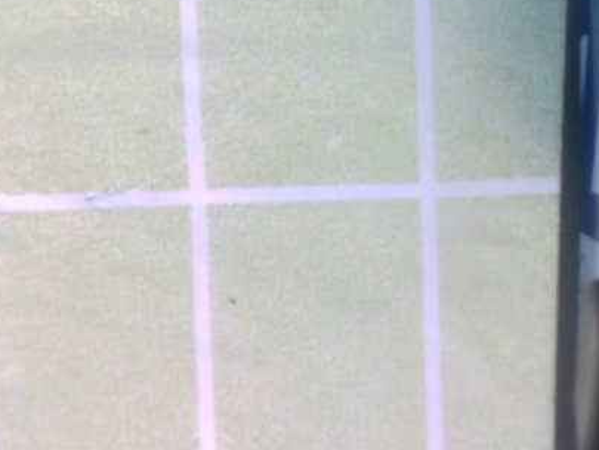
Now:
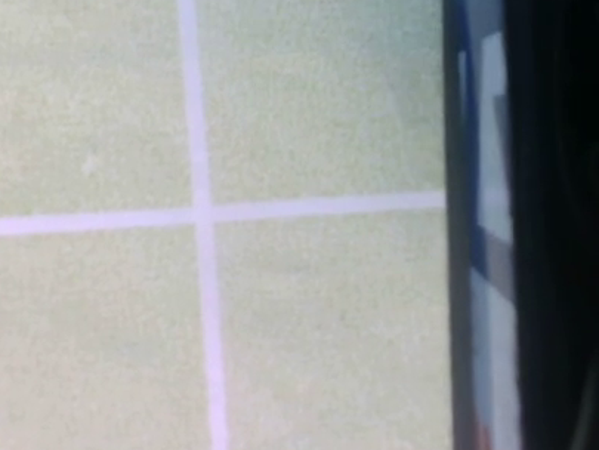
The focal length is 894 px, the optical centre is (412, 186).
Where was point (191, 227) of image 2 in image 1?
[417, 201]
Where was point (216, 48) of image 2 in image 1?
[446, 42]
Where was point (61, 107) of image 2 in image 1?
[311, 92]
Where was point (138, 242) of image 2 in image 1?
[371, 212]
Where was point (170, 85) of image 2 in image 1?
[405, 74]
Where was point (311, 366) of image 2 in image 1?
[518, 331]
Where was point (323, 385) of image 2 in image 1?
[528, 349]
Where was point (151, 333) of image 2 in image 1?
[379, 294]
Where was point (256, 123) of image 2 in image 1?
[478, 110]
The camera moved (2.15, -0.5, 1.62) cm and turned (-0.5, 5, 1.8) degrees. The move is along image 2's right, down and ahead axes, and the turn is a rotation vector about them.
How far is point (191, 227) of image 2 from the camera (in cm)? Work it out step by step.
In image 1: (417, 201)
Lens distortion: small
Corrected for the turn = (417, 201) rotated by (0.5, -5, -1.8) degrees = (339, 194)
Parallax in x = 339 - 191 = 148 px
Pixels from centre = 339 - 412 = -73 px
Depth = (focal length · move right - pixels from centre · move ahead) / parallax = (894 · 2.15 - (-73) · 1.62) / 148 = (1922.1 - (-118.26)) / 148 = 2040.36 / 148 = 13.8 cm
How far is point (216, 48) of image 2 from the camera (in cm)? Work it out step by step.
In image 1: (446, 42)
Lens distortion: small
Corrected for the turn = (446, 42) rotated by (0.5, -5, -1.8) degrees = (363, 34)
Parallax in x = 363 - 216 = 147 px
Pixels from centre = 363 - 412 = -49 px
Depth = (focal length · move right - pixels from centre · move ahead) / parallax = (894 · 2.15 - (-49) · 1.62) / 147 = (1922.1 - (-79.38)) / 147 = 2001.48 / 147 = 13.6 cm
